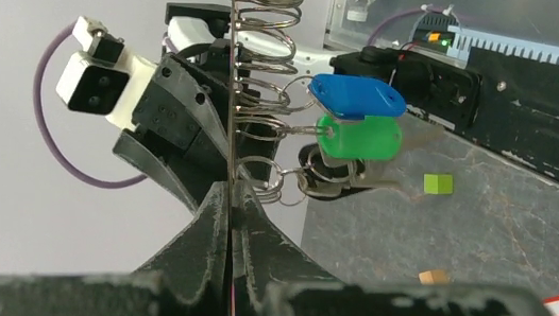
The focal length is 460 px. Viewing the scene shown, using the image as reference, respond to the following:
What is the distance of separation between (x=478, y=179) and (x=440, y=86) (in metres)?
0.130

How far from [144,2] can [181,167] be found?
539mm

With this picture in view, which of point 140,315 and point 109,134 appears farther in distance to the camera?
point 109,134

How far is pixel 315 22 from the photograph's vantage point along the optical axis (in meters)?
0.894

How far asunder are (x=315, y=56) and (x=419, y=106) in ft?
0.545

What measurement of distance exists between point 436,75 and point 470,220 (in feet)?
0.629

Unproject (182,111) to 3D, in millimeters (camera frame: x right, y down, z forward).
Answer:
(-70, -33, 325)

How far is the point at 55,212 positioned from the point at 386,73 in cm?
64.9

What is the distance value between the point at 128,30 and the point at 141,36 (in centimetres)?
2.6

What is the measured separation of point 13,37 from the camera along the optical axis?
0.704m

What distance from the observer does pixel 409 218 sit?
0.707m

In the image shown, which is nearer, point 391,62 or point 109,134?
point 391,62

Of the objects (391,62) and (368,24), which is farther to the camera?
(368,24)

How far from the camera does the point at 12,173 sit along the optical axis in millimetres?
783

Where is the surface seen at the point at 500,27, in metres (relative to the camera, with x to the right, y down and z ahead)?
(0.256, -0.154, 0.552)

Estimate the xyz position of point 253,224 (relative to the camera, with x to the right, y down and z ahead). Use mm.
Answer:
(-6, 15, 107)

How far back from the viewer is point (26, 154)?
2.560ft

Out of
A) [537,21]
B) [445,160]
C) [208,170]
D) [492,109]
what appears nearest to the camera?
[208,170]

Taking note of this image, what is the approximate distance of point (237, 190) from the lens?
5.40 inches

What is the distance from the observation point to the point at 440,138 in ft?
2.117

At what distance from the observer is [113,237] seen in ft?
2.973

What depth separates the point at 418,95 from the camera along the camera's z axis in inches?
25.00

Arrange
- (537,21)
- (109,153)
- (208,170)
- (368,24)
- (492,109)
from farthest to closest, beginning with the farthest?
(109,153) → (368,24) → (492,109) → (537,21) → (208,170)
